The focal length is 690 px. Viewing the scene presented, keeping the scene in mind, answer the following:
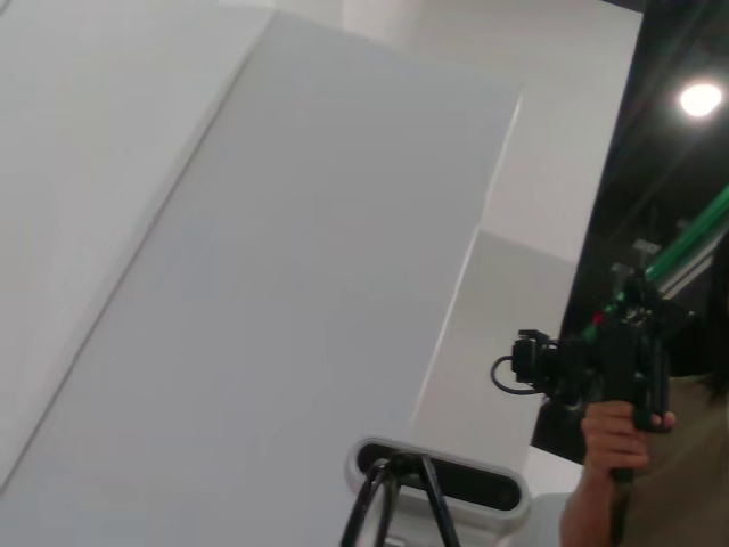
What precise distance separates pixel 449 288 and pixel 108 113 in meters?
0.44

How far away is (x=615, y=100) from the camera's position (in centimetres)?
235.9

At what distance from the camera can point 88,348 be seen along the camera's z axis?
2.685 ft

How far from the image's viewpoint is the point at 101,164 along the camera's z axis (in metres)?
0.74

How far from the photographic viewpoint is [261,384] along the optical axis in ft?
2.65

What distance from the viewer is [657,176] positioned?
454.5 cm

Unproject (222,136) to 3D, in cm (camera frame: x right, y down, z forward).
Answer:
(-18.4, -19.3, 95.4)

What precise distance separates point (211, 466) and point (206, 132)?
449 mm

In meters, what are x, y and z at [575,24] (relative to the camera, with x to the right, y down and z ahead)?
(0.780, -0.902, 2.498)

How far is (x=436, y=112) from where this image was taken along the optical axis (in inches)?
38.95

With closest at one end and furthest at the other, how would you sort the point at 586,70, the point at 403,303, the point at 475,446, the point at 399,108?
the point at 403,303, the point at 399,108, the point at 475,446, the point at 586,70

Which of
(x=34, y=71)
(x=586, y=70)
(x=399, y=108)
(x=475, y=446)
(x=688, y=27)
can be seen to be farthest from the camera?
(x=688, y=27)

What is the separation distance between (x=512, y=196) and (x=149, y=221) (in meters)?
1.52

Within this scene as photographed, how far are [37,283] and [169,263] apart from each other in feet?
0.65

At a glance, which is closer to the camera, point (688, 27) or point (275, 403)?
point (275, 403)

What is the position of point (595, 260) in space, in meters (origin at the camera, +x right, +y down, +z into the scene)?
(1.937, -0.136, 5.674)

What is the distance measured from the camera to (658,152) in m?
4.38

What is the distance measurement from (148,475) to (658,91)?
4008mm

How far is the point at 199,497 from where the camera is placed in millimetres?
754

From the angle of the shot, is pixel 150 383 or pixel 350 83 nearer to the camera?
pixel 150 383

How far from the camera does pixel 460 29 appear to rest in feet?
8.10

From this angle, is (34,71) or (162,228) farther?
(162,228)

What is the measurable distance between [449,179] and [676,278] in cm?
373.1
